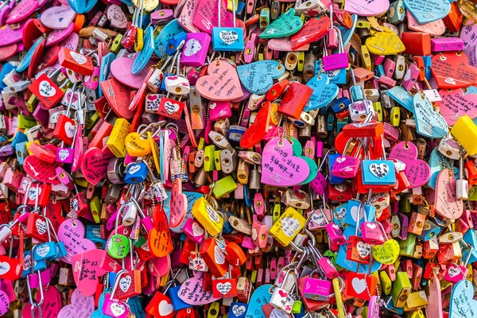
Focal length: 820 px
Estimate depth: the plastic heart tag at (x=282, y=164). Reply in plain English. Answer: Roughly 111.2 cm.
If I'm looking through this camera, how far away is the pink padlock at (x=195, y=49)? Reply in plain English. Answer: The camera is 115.3 cm from the pink padlock at (x=195, y=49).
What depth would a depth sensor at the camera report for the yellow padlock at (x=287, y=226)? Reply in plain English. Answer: Maybe 112.3 cm.
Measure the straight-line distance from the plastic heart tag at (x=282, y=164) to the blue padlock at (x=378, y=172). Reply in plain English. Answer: Roughly 12.8 cm in a straight line.
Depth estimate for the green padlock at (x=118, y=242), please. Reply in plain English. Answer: Close to 111.1 cm.
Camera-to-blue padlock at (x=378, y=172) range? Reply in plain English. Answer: The depth is 108.3 cm.
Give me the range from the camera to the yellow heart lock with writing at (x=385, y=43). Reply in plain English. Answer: 118.3 cm or so.
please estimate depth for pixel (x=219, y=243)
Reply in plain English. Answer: That's 112.2 cm.
